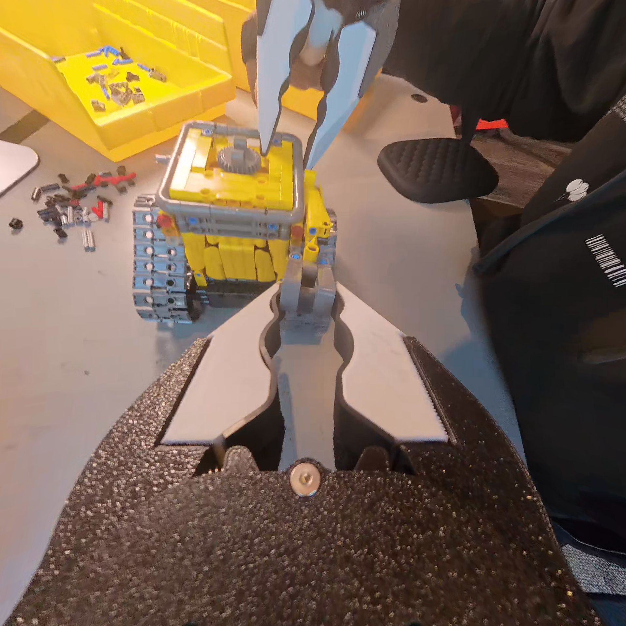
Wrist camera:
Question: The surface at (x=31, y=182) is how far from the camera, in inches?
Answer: It's roughly 11.4 inches from the lens.

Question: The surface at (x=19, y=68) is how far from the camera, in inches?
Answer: It's roughly 10.9 inches from the lens.

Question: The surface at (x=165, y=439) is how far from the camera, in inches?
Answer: It's roughly 2.5 inches from the lens.

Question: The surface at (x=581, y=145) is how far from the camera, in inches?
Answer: It's roughly 9.4 inches from the lens.

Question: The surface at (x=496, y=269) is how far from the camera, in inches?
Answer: It's roughly 10.6 inches from the lens.

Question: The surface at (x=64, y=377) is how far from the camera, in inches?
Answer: It's roughly 7.9 inches from the lens.

